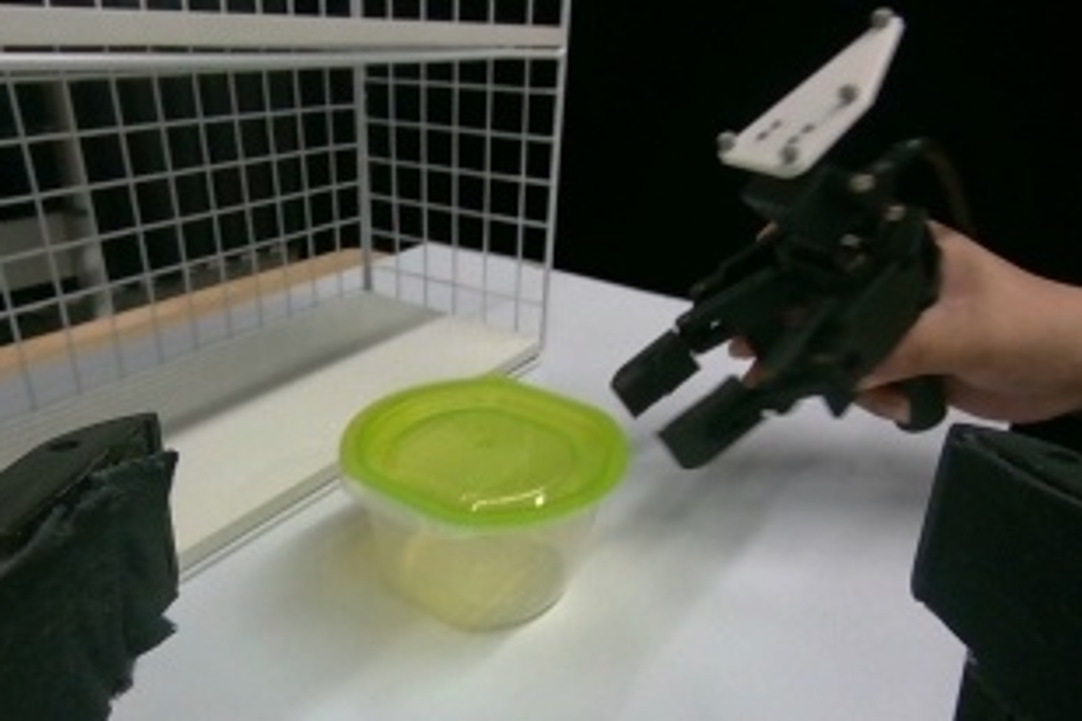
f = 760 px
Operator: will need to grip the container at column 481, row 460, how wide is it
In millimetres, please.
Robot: Just about 95 millimetres.
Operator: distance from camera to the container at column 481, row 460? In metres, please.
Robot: Around 0.291 metres.
